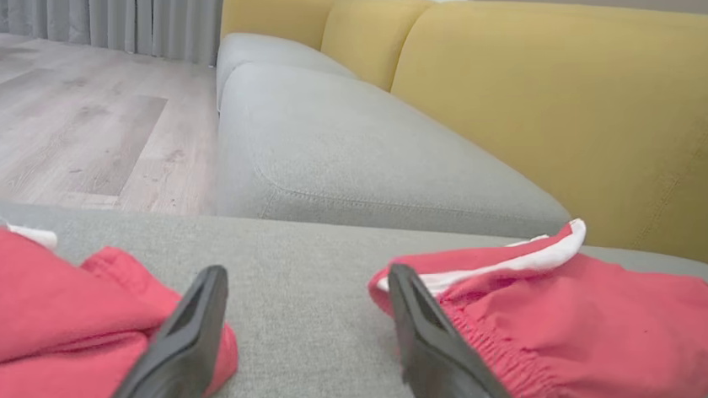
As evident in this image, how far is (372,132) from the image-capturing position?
2.481 ft

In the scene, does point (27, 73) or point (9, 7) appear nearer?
point (27, 73)

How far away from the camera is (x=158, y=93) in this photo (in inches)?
84.63

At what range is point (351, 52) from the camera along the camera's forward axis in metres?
2.058

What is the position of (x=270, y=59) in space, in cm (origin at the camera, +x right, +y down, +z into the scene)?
(-30.8, -51.3, 155.9)

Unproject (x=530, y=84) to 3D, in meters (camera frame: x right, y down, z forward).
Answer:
(0.370, -0.238, 0.941)

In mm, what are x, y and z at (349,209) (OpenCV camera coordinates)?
(-6, 15, 553)

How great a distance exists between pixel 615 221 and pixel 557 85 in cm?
30.3

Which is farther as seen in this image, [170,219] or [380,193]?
[380,193]

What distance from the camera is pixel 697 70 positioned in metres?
0.652

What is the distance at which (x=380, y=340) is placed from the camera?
8.95 inches

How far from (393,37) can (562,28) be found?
0.812m

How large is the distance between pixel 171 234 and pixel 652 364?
0.300 metres

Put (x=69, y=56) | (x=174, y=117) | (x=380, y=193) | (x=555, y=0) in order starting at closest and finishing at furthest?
(x=380, y=193) < (x=555, y=0) < (x=174, y=117) < (x=69, y=56)

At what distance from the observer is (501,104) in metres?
1.014

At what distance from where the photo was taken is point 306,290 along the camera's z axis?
0.255 metres

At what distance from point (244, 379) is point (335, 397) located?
43mm

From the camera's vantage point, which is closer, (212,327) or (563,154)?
(212,327)

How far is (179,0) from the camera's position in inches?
121.97

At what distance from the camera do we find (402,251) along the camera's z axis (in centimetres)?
34.9

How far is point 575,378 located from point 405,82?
1.426 m

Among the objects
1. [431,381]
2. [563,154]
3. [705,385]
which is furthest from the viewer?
[563,154]

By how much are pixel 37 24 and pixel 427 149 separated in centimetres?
342.2
